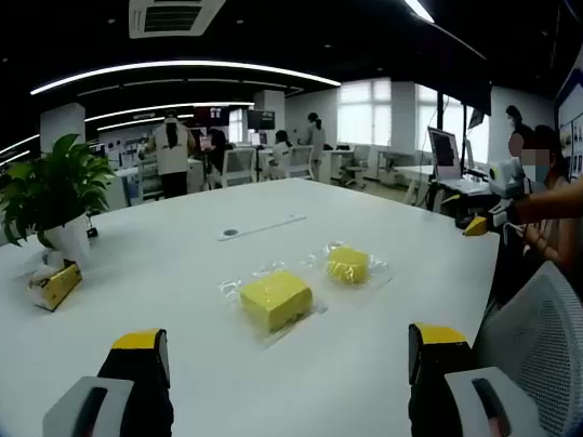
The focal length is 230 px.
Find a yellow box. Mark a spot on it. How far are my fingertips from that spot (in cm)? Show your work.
Where the fingertips would meet: pixel (284, 312), depth: about 12.4 cm
Yellow box: pixel (274, 300), depth: about 30.0 cm
Forward = object depth - fingertip depth = 30.0 - 12.4 = 17.6 cm
Right of the fingertips: about -1.7 cm
Down from the fingertips: about 5.3 cm
Distance = sqrt(forward^2 + right^2 + down^2) = sqrt(17.6^2 + (-1.7)^2 + 5.3^2) = 18.5 cm
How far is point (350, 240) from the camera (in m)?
0.57
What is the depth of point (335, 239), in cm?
57.5
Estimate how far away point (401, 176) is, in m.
4.52
